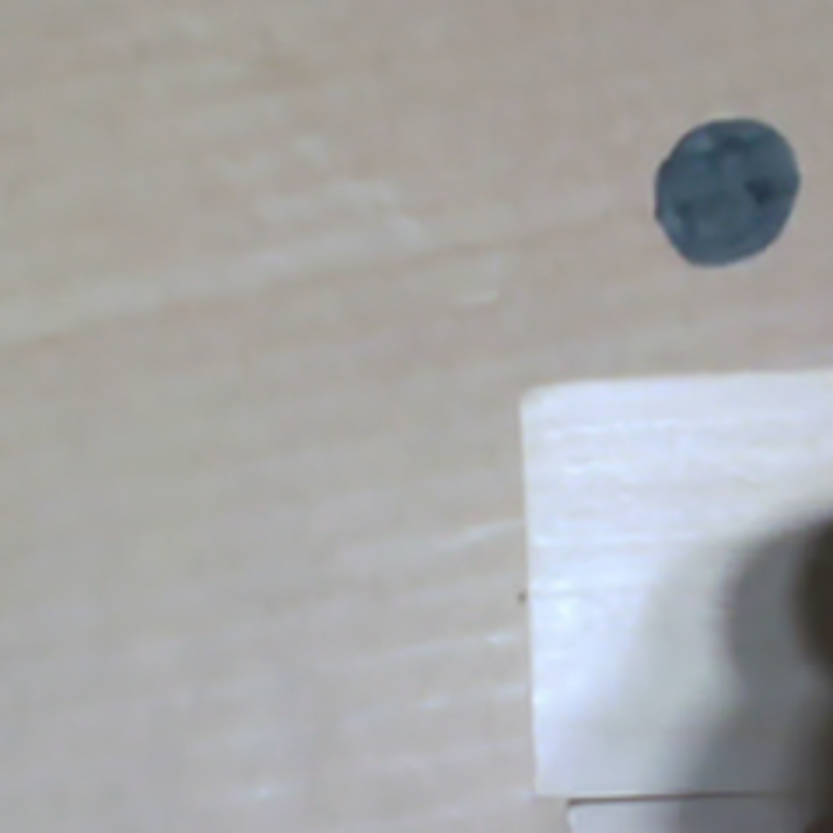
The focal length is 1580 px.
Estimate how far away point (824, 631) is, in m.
0.17
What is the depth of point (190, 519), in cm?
23.6
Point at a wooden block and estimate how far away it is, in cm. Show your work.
Location: (754, 638)
Edge pixels: (743, 375), (759, 787)
Size in the image = √((759 − 743)² + (787 − 375)²) = 412 px
Actual size ≈ 4.6 cm
Distance = focal length × actual size ÷ size in the image = 1580 × 4.6 ÷ 412 = 17.6 cm
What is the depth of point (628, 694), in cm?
17.5
